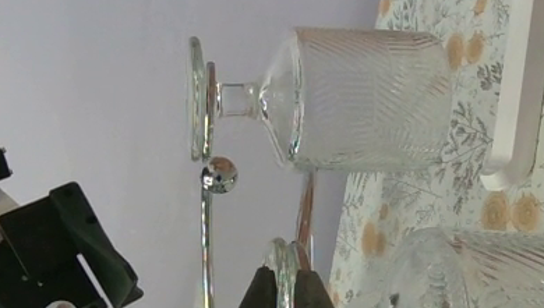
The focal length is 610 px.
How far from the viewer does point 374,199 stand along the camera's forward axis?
29.21 inches

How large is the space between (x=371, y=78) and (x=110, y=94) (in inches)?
24.09

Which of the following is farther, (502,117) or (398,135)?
(502,117)

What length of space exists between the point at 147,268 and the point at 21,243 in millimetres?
452

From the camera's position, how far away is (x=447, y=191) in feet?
1.863

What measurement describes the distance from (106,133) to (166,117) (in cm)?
8.3

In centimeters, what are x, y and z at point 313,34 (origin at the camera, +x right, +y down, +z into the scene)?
(1.8, -5.2, 26.7)

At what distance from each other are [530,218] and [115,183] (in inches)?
22.44

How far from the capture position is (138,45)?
815 mm

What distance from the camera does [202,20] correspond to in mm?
823

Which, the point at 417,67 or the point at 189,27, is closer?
the point at 417,67

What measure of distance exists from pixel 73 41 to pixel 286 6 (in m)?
0.284

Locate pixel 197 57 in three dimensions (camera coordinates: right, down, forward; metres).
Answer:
(-0.032, -0.041, 0.265)

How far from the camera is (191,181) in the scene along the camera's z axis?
0.853m

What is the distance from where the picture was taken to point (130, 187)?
84.1cm

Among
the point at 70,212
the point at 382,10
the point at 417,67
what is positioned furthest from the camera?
the point at 382,10

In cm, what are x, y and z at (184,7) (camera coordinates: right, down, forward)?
(-11.4, -19.2, 81.7)

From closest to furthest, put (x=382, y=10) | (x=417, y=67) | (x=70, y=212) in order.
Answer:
(x=417, y=67) → (x=70, y=212) → (x=382, y=10)

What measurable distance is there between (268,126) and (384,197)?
1.517 feet

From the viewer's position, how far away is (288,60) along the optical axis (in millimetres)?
270

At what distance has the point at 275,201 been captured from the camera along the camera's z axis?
874mm

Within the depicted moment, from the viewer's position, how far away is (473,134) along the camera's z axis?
0.532 meters

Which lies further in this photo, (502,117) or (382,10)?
(382,10)
